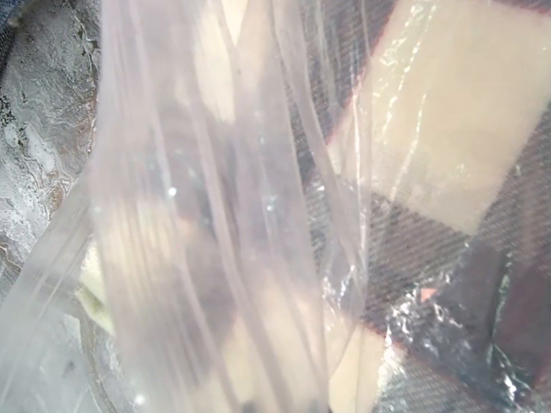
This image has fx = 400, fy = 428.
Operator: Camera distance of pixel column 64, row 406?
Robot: 27.0 centimeters
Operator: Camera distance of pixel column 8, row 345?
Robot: 28.7 centimeters
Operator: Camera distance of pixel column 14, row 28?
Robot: 28.5 centimeters
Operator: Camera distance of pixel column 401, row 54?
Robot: 15.3 centimeters
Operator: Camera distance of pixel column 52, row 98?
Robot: 27.5 centimeters
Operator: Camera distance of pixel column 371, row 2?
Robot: 15.6 centimeters
